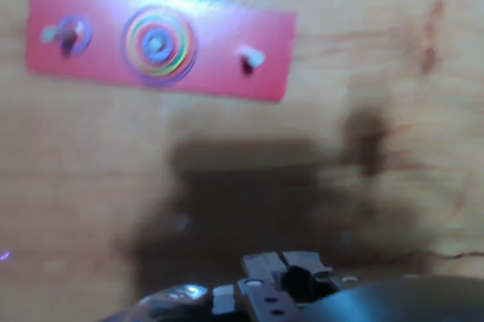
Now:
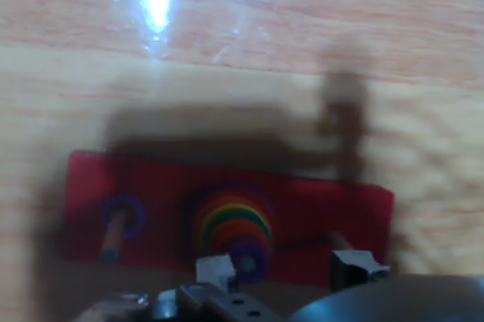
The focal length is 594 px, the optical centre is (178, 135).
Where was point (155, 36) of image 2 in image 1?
out of view
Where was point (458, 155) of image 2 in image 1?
out of view
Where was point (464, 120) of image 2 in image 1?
out of view
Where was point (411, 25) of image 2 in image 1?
out of view
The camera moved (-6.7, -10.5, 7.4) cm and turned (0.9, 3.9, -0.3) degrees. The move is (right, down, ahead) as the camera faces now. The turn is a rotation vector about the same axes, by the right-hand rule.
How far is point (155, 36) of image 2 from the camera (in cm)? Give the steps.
Match in image 1: out of view, so can't triangulate
Depth ≈ 32.0 cm
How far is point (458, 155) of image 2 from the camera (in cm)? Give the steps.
Match in image 1: out of view, so can't triangulate
Depth ≈ 33.7 cm
